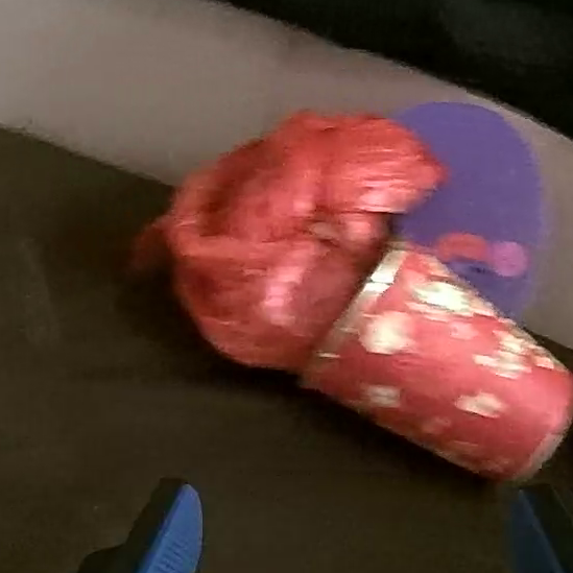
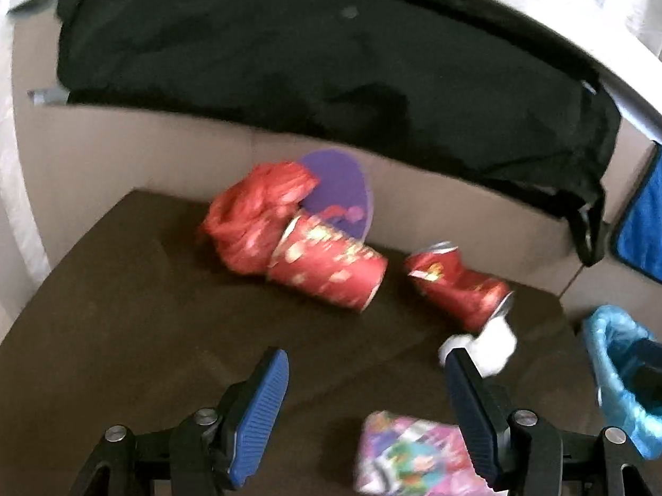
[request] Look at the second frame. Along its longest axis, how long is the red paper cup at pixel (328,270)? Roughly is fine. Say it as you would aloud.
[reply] eight centimetres
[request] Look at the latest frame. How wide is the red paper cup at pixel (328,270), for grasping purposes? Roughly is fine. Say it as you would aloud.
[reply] six centimetres
